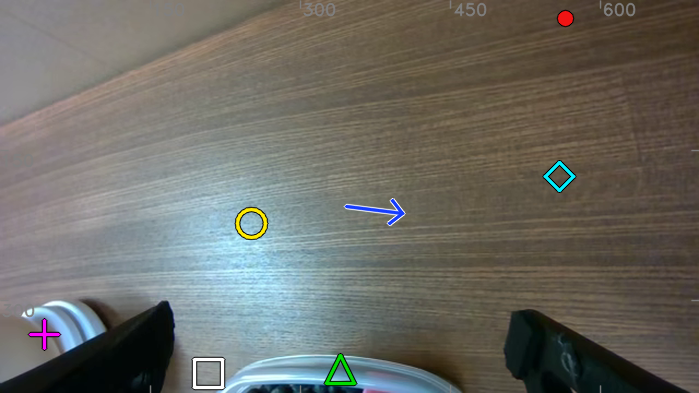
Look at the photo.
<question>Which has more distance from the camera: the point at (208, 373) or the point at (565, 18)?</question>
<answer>point at (208, 373)</answer>
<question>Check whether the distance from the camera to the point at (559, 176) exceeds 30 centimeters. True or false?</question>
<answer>False.</answer>
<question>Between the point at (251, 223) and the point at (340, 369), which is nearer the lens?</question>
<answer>point at (340, 369)</answer>
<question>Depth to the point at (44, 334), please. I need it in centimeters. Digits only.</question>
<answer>31.9</answer>
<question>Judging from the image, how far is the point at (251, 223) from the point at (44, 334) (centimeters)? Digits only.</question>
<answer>22.0</answer>
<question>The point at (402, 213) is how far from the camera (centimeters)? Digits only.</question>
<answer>25.2</answer>
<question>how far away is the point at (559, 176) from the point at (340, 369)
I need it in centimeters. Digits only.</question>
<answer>17.2</answer>
